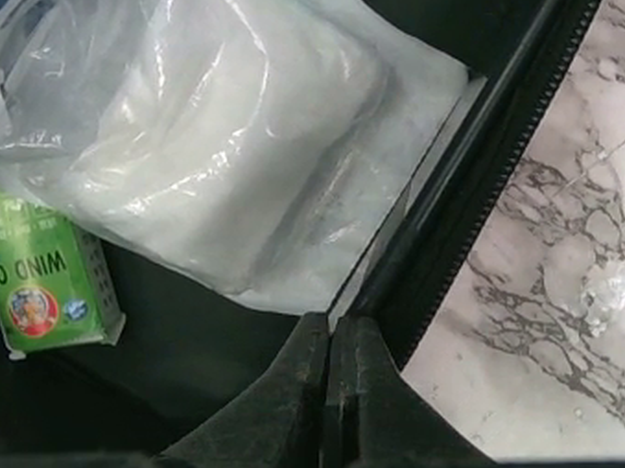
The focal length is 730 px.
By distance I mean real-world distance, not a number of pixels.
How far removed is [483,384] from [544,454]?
0.103 feet

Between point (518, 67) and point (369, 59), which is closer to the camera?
point (518, 67)

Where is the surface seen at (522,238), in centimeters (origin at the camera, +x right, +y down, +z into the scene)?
(6.5, 0.1, 22.1)

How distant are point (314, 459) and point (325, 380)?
0.100 feet

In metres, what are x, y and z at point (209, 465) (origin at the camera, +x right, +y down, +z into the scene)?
(-0.011, 0.024, 0.075)

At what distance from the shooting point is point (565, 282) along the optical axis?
0.727 ft

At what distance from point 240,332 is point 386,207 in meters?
0.067

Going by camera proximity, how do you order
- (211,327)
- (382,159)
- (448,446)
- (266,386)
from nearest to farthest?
(448,446) → (266,386) → (382,159) → (211,327)

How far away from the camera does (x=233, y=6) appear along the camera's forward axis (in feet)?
0.579

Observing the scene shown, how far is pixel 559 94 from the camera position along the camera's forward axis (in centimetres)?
21.3

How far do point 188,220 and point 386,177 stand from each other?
0.054 metres

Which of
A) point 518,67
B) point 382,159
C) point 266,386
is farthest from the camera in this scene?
point 382,159

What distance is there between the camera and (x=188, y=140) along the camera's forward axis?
0.603 ft

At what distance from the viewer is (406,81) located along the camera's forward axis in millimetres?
191

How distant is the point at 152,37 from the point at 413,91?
67 millimetres

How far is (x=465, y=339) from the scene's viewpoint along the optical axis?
229 mm

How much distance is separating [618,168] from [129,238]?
0.143 meters

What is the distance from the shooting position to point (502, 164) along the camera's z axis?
0.143 meters

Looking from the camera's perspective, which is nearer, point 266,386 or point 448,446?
point 448,446

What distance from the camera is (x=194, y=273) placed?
196mm

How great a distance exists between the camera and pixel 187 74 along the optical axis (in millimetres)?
180

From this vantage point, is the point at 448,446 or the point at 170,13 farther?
the point at 170,13

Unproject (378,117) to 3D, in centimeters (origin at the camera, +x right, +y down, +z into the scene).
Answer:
(1.8, -3.1, 19.3)
